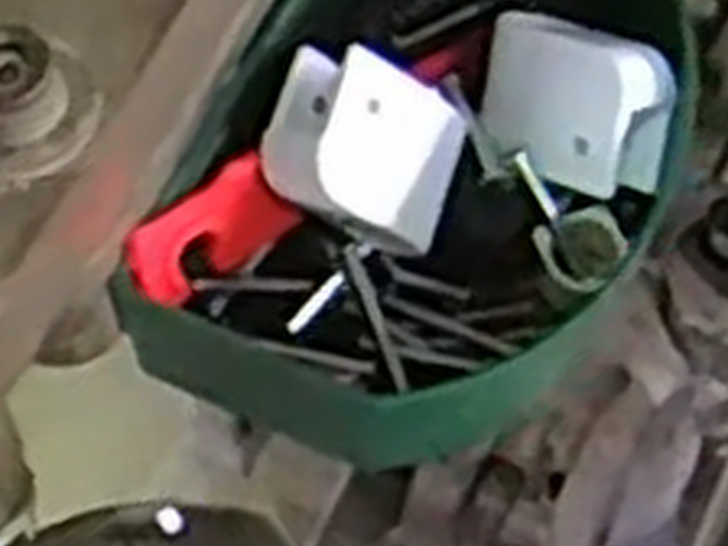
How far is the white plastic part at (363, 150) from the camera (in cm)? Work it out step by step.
Opposite edges: (275, 104), (453, 179)
Actual size ≈ 4.4 cm
Size in the image = √((453 - 275)² + (179 - 104)²) = 193 px
Focal length ≈ 1990 px
Depth = focal length · actual size / size in the image = 1990 · 4.4 / 193 = 45.4 cm
